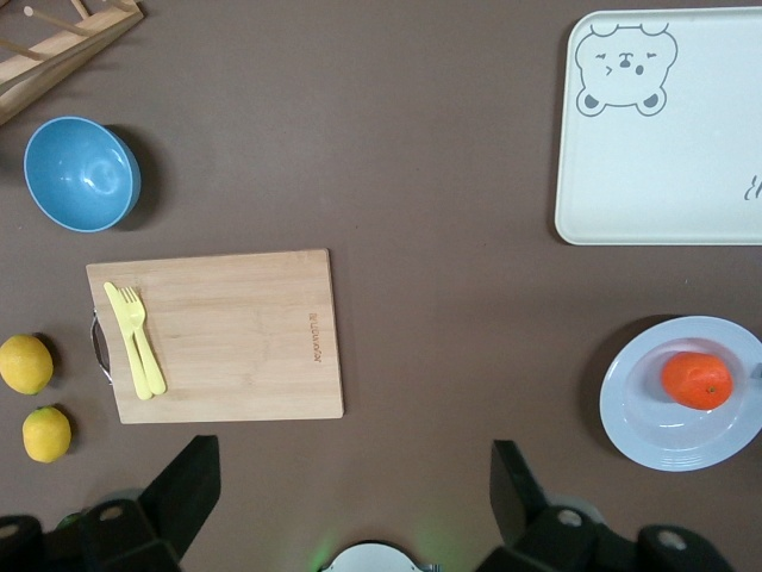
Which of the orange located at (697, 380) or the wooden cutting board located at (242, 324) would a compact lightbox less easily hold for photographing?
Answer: the wooden cutting board
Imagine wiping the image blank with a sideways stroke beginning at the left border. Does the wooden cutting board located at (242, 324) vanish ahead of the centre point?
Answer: yes
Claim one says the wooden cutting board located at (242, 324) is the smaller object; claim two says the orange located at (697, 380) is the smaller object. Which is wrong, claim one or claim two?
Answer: claim one
